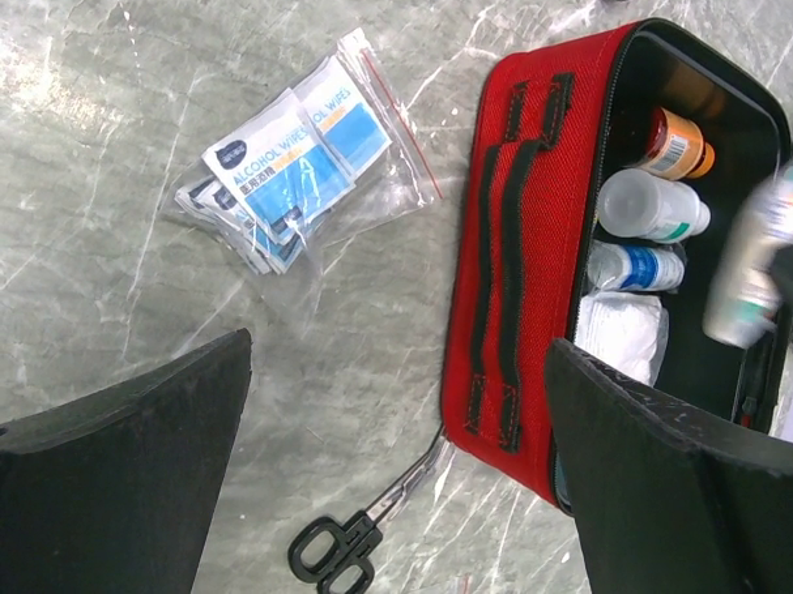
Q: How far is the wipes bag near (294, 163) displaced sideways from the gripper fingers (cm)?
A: Estimate: 4.8 cm left.
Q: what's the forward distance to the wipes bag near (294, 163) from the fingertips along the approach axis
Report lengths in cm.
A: 9.7 cm in the pointing direction.
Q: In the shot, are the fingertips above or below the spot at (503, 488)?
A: The fingertips appear above the spot at (503, 488) in the shot.
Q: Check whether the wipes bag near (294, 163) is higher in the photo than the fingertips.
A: Yes.
